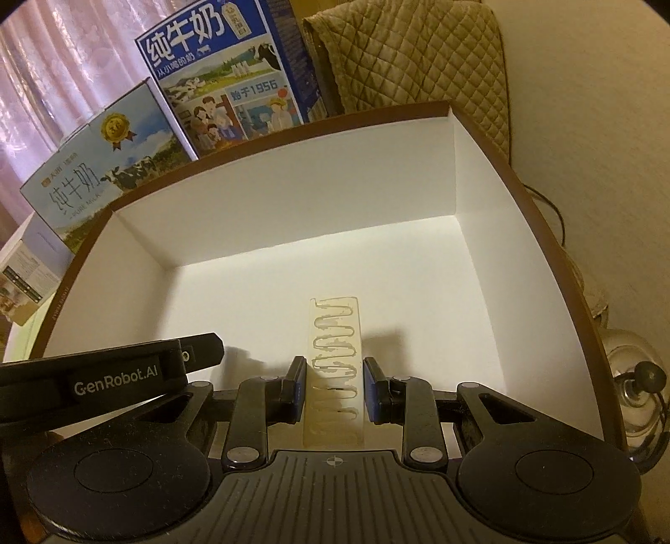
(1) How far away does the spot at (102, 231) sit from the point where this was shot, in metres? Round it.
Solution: about 0.25 m
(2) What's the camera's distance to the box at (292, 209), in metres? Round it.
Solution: about 0.28 m
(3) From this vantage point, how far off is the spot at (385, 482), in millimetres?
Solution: about 49 mm
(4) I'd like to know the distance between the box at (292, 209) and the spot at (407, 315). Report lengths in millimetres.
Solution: about 139 mm
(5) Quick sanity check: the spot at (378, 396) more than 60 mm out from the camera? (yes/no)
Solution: yes
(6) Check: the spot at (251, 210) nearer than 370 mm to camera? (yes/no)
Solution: yes
